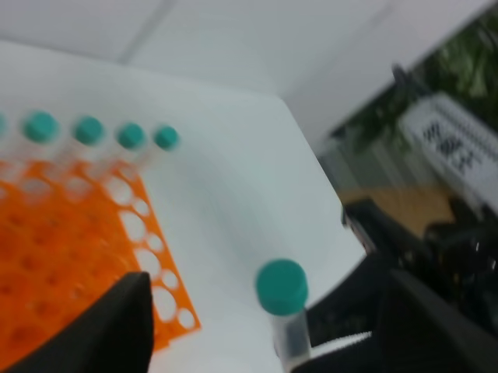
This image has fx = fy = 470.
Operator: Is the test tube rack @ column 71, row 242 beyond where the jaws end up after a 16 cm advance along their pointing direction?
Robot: Yep.
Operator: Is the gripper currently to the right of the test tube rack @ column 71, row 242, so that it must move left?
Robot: Yep.
